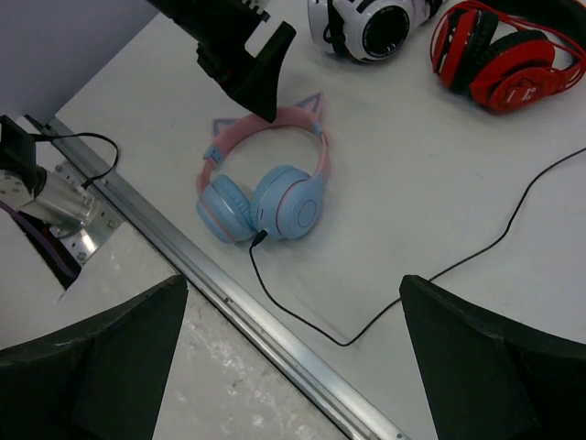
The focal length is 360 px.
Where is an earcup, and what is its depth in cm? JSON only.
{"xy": [222, 205], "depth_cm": 38.9}
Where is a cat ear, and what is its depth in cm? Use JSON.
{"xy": [312, 104], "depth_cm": 50.8}
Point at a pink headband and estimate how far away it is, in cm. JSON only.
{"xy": [229, 132], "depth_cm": 50.9}
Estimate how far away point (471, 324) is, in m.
0.09
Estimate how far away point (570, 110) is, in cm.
40.6
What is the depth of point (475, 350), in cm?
9.1
